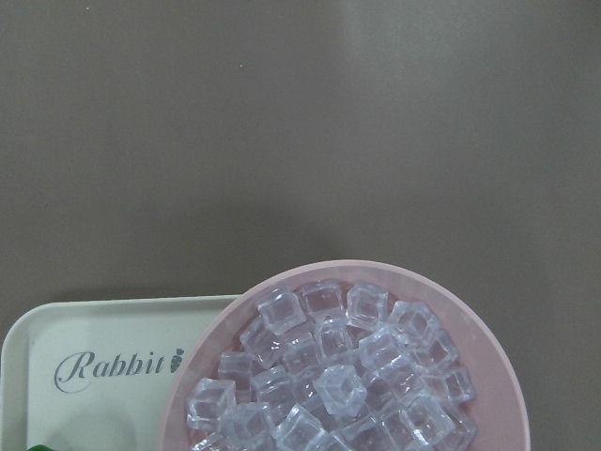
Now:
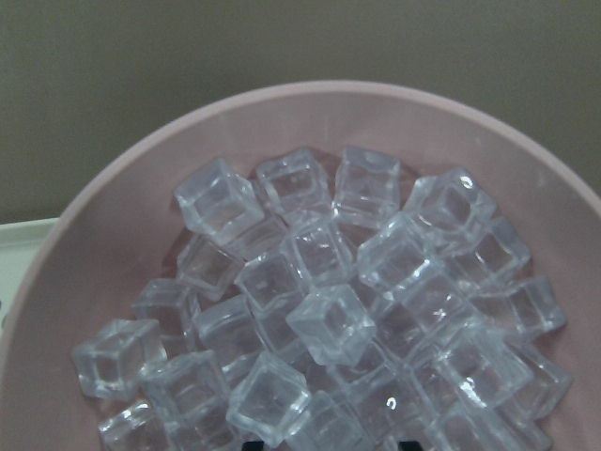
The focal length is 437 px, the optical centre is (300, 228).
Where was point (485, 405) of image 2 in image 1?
[427, 444]
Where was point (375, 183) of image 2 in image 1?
[372, 303]
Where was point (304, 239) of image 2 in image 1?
[326, 333]
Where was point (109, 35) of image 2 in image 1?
[190, 168]
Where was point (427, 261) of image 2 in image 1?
[400, 355]
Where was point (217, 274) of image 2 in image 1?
[269, 352]
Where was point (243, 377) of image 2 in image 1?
[282, 420]
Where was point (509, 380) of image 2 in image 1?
[442, 429]
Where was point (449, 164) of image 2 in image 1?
[415, 298]
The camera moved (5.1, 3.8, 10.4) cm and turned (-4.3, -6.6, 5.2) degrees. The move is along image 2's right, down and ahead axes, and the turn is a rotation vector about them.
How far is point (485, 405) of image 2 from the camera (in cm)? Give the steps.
In image 1: (427, 444)
Lens distortion: small
Corrected for the turn = (427, 444) rotated by (4.3, 6.6, -5.2) degrees = (497, 398)
Shift in x = 497 - 485 = 12 px
Pixels from centre = 497 - 300 = 197 px
Depth = (focal length · move right - pixels from centre · move ahead) / shift = (437 · 5.1 - 197 · 10.4) / 12 = (2228.7 - 2048.8) / 12 = 179.9 / 12 = 15.0 cm
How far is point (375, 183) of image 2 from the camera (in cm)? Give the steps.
In image 1: (372, 303)
Lens distortion: small
Corrected for the turn = (372, 303) rotated by (4.3, 6.6, -5.2) degrees = (429, 262)
Shift in y = 262 - 183 = 79 px
Pixels from centre = 262 - 228 = 34 px
Depth = (focal length · move down - pixels from centre · move ahead) / shift = (437 · 3.8 - 34 · 10.4) / 79 = (1660.6 - 353.6) / 79 = 1307 / 79 = 16.5 cm
